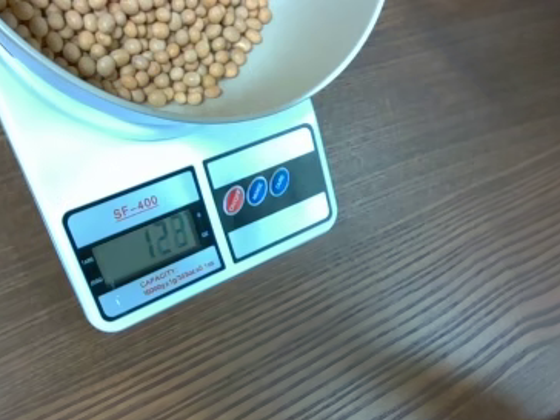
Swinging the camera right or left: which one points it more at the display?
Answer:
Left.
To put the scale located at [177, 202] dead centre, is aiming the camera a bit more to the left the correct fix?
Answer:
Yes.
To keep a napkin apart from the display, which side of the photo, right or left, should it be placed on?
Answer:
Right.
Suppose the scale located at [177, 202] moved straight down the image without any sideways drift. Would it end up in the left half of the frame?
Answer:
Yes.
